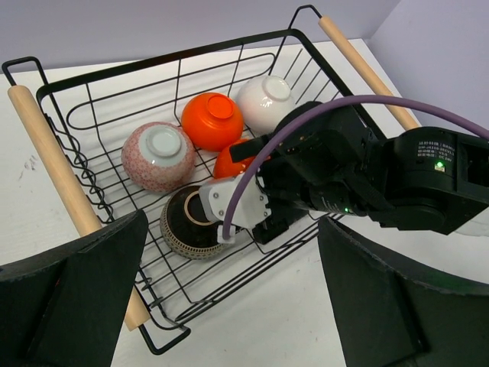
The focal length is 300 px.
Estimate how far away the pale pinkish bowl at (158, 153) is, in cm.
45.0
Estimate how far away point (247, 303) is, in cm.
46.1
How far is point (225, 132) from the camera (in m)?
0.50
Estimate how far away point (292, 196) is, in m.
0.33
